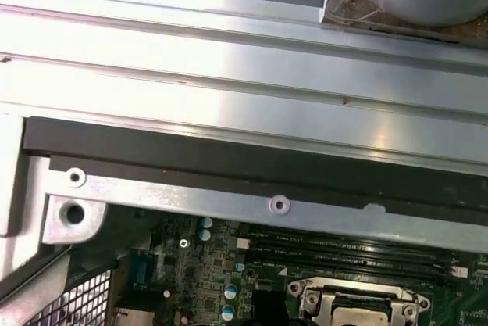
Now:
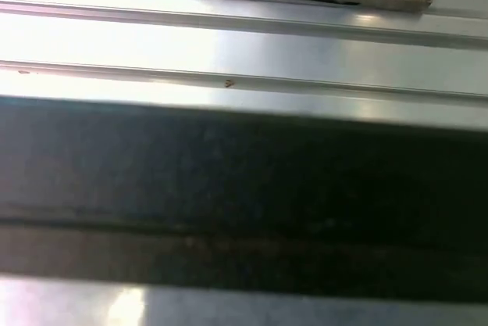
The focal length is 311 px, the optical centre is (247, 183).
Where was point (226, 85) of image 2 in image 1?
[343, 103]
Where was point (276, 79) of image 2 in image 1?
[385, 101]
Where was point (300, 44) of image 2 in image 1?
[406, 73]
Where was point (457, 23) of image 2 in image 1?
out of view
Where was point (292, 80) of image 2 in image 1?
[397, 103]
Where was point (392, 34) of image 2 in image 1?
[481, 69]
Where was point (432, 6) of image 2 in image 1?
out of view
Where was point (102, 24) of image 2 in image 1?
[249, 48]
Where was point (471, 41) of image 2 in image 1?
out of view
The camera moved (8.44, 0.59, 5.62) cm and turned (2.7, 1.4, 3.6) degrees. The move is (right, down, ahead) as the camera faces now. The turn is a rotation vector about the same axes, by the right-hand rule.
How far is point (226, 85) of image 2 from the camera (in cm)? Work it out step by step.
Same point in image 1: (343, 103)
Lens distortion: small
Corrected for the turn = (343, 103) rotated by (-2.7, -1.4, -3.6) degrees = (329, 113)
Shift in x = 329 − 226 = 103 px
Pixels from centre = 329 − 247 = 82 px
Depth = (focal length × move right − pixels from centre × move ahead) / shift = (311 × 8.44 − 82 × 5.62) / 103 = (2624.84 − 460.84) / 103 = 2164 / 103 = 21.0 cm
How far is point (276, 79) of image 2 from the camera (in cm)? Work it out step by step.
Same point in image 1: (385, 101)
Lens distortion: small
Corrected for the turn = (385, 101) rotated by (-2.7, -1.4, -3.6) degrees = (370, 109)
Shift in x = 370 − 276 = 94 px
Pixels from centre = 370 − 247 = 123 px
Depth = (focal length × move right − pixels from centre × move ahead) / shift = (311 × 8.44 − 123 × 5.62) / 94 = (2624.84 − 691.26) / 94 = 1933.58 / 94 = 20.6 cm
